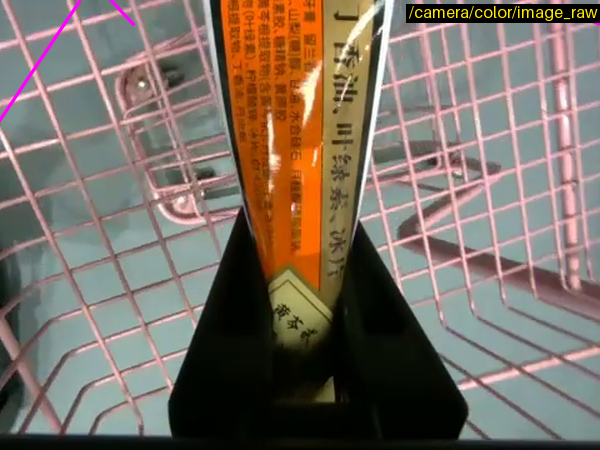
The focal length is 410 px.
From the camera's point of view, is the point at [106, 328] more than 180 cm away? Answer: no
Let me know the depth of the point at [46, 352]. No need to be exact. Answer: 81 cm
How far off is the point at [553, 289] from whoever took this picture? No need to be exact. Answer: 32 cm
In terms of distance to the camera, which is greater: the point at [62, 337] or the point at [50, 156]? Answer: the point at [62, 337]
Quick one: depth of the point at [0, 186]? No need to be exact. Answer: 70 cm
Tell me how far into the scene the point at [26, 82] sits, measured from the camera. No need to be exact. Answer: 65 cm
